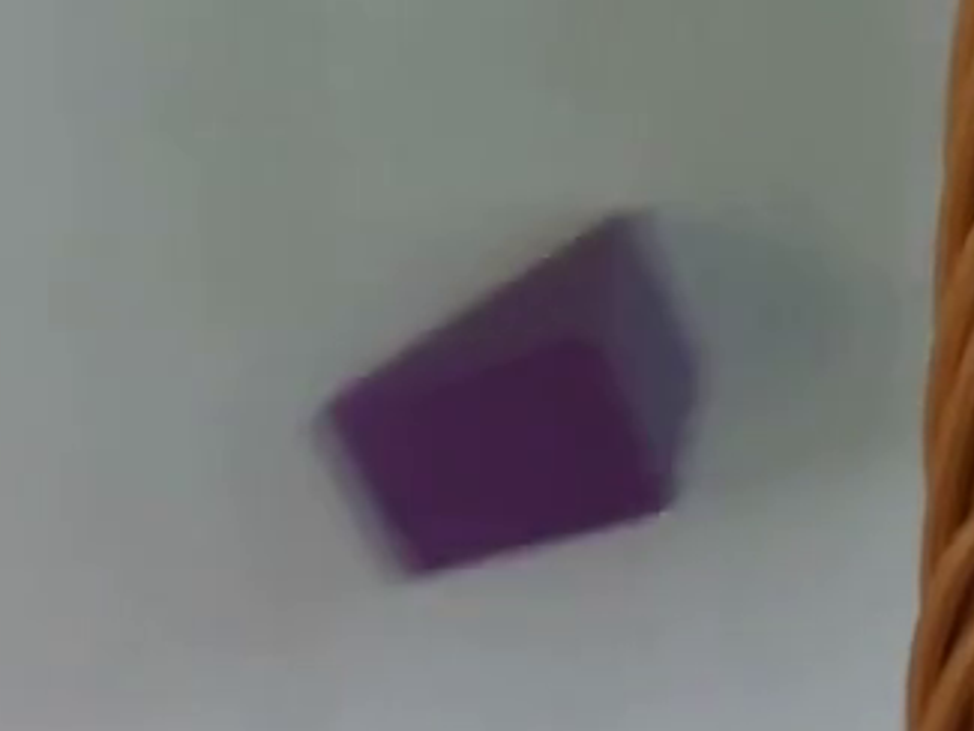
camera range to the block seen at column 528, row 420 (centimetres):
25
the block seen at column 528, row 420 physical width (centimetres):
4
